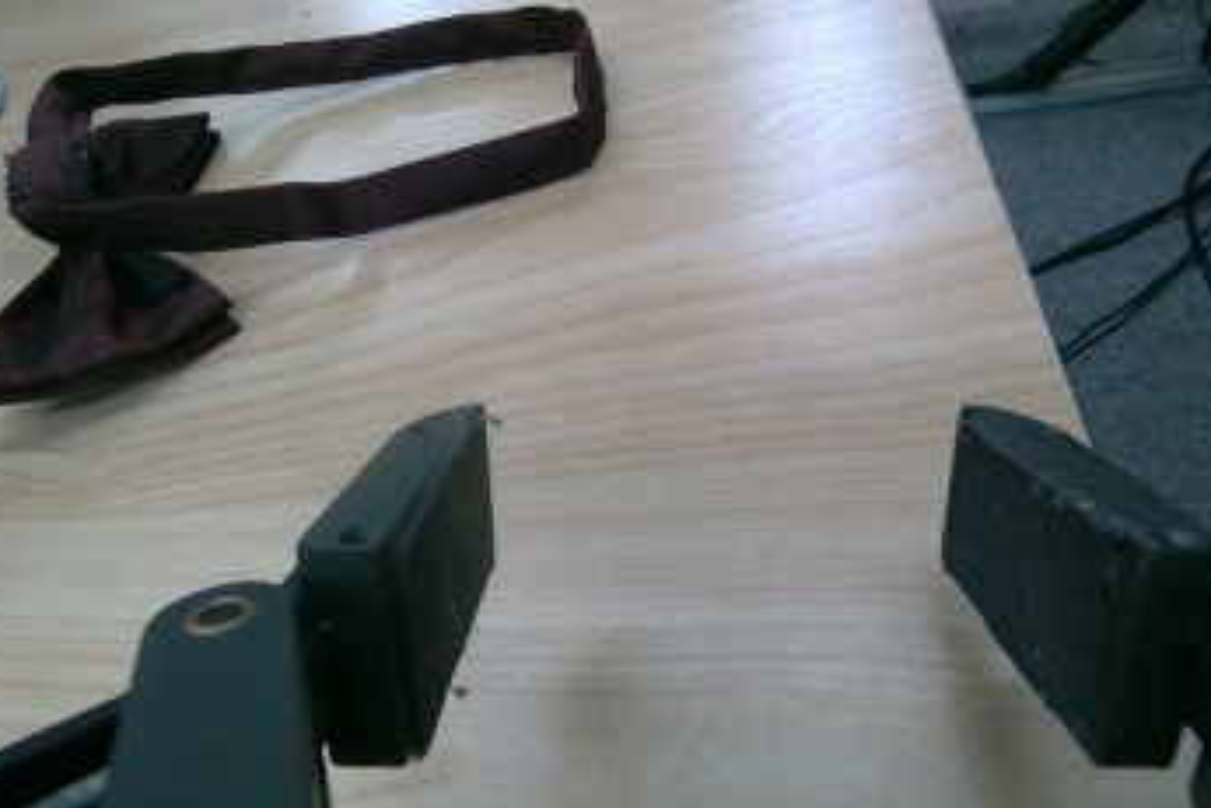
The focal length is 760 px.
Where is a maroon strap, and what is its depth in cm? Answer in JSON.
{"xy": [117, 309], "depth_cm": 18.2}
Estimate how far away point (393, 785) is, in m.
0.12
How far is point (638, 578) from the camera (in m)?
0.13
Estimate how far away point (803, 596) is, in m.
0.12
